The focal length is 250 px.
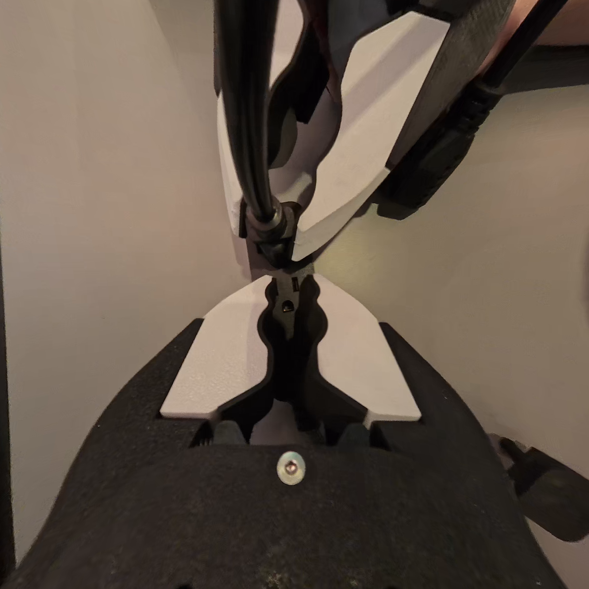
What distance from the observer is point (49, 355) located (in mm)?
171

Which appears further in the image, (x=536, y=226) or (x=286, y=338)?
(x=536, y=226)

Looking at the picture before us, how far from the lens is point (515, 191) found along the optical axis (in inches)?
6.76

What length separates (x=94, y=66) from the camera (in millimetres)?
174

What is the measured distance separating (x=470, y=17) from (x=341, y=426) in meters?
0.124

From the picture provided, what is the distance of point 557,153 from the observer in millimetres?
171

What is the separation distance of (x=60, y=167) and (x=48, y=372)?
14.3 cm

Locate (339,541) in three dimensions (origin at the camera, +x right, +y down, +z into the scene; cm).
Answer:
(0.7, 4.0, 4.0)

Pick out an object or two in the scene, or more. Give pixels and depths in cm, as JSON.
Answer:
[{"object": "grey power strip", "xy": [288, 306], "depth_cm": 14.6}, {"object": "black plug", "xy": [274, 232], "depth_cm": 10.4}]

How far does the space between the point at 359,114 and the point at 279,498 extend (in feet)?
0.369

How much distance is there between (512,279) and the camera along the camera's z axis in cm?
17.1

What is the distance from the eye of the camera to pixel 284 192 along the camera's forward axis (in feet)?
0.566

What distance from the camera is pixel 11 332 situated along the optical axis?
0.560ft

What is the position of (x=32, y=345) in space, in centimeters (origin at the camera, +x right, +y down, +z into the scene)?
(-18.1, 3.5, 17.1)

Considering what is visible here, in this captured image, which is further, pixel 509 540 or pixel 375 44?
pixel 375 44

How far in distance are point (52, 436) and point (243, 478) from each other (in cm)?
20.8

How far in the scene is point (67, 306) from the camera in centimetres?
17.1

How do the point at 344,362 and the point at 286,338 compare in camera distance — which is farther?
the point at 286,338
